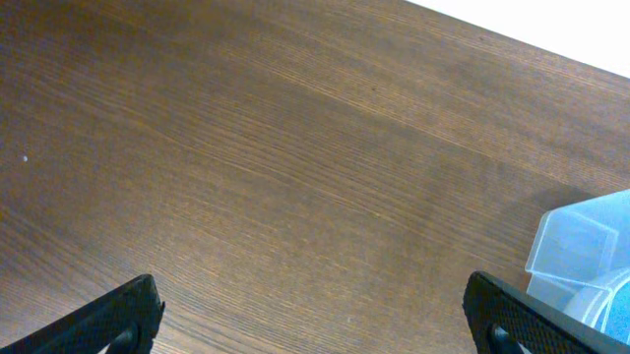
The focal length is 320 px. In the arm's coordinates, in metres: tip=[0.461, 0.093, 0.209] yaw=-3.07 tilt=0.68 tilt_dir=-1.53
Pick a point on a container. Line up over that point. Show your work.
Container: at (578, 261)
Going straight down, the gripper lands at: (309, 263)
Error right in the picture ~ 0.260 m
Error up in the picture ~ 0.004 m
Picture right, in the arm's axes = (cos(yaw), sin(yaw)) = (cos(-3.07), sin(-3.07)) = (-0.997, -0.072)
Picture up, in the arm's axes = (-sin(yaw), cos(yaw)) = (0.072, -0.997)
Move = error right * picture right + error up * picture up = 0.260 * (-0.997, -0.072) + 0.004 * (0.072, -0.997) = (-0.259, -0.023) m
Target = tip + move = (0.461, 0.093) + (-0.259, -0.023) = (0.202, 0.070) m
Distance to move = sqrt((-0.259)**2 + (-0.023)**2) = 0.260 m
Lined up before moving (within 0.02 m)? 0.260 >= 0.02, so no
